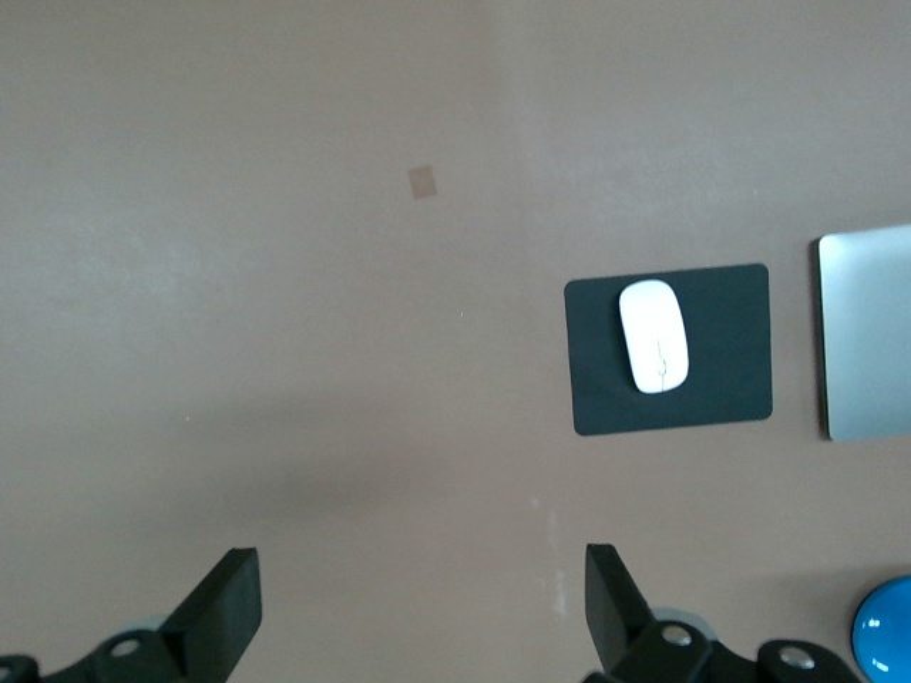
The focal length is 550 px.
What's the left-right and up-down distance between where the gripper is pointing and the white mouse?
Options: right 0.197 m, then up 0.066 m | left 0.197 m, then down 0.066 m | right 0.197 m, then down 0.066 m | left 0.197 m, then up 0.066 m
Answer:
right 0.197 m, then up 0.066 m
